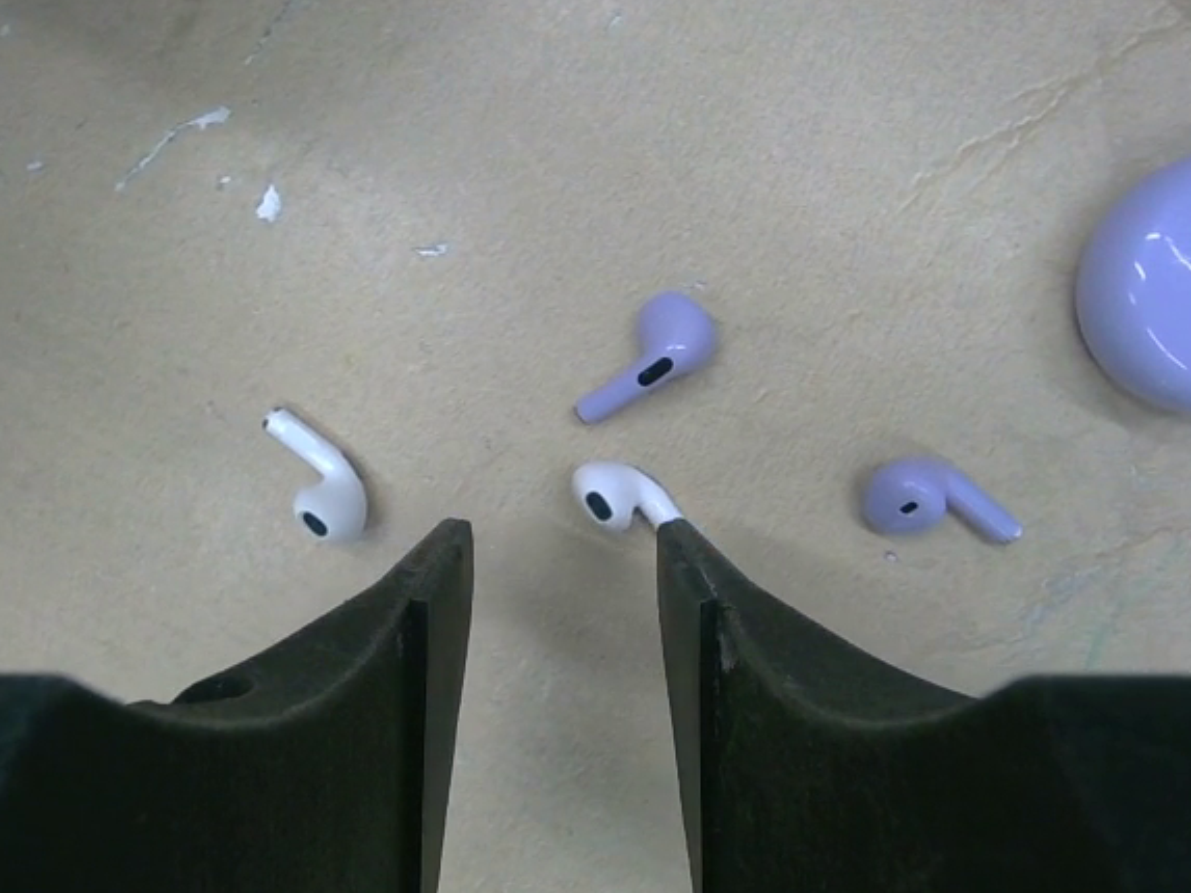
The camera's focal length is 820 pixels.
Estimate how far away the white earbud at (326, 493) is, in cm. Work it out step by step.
True size ≈ 2.8 cm
Edges: (301, 420), (343, 541)
Size in pixels = sqrt((343 - 301)^2 + (541 - 420)^2) = 128 px
Distance from the camera = focal length * true size / size in pixels = 820 * 2.8 / 128 = 17.9 cm
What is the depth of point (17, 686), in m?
0.035
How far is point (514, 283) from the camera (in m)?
0.173
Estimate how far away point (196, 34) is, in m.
0.171
